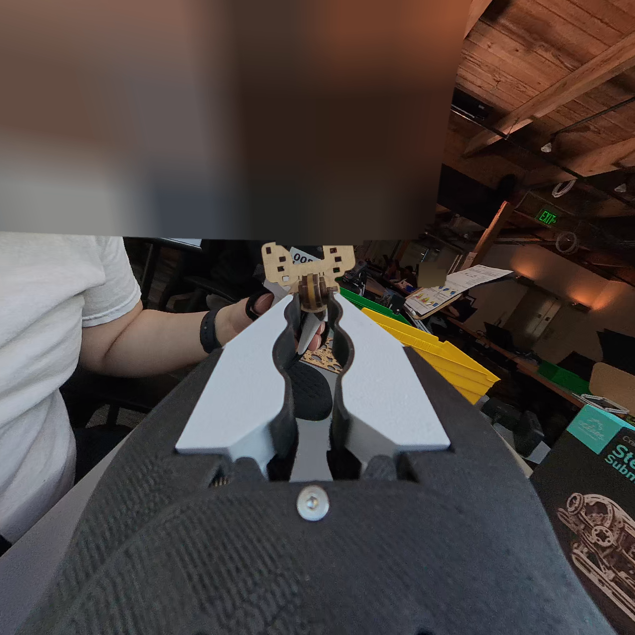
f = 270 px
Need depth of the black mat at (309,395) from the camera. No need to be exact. Around 0.38 m.
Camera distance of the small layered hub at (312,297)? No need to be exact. Depth: 0.15 m.
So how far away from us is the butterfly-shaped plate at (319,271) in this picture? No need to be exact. The depth is 0.16 m.
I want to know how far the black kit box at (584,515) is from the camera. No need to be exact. I'd estimate 0.28 m.
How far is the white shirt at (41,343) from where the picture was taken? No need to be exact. The depth is 0.23 m.
